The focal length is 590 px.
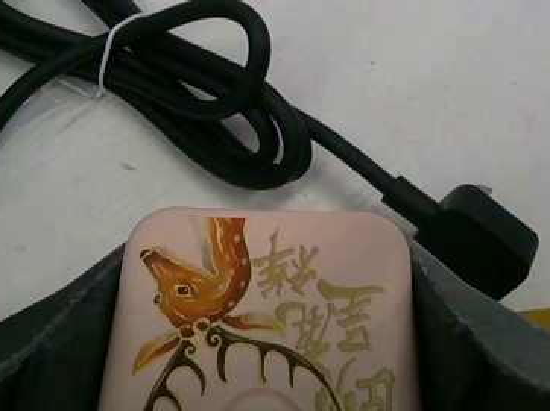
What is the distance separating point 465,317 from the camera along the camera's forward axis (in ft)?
0.311

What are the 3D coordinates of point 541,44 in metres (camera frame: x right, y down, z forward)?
(0.121, -0.073, 0.256)

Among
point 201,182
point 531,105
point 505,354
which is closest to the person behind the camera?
point 505,354

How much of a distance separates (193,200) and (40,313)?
114 mm

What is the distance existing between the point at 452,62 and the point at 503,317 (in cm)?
17.6

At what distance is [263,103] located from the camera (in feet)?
0.621

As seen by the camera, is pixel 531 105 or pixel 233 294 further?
pixel 531 105

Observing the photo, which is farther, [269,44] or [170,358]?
[269,44]

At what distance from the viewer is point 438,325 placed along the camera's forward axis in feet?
0.336

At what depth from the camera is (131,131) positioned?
0.724 ft

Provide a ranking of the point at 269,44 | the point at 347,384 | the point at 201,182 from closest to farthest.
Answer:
the point at 347,384 < the point at 269,44 < the point at 201,182

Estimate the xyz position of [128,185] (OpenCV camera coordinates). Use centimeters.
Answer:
(-5.2, -0.7, 21.4)

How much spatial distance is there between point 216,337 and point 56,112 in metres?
0.146

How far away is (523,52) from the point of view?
25.4 centimetres

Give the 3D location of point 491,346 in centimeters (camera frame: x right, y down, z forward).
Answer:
(3.0, 2.0, 8.3)

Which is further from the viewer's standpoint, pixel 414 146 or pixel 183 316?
pixel 414 146

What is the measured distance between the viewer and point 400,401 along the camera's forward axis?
10.2 cm

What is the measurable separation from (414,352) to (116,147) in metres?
0.146

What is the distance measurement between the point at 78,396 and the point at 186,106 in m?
0.118

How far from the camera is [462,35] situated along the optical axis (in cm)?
25.3

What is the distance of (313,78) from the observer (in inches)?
9.34

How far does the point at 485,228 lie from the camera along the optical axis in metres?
0.187
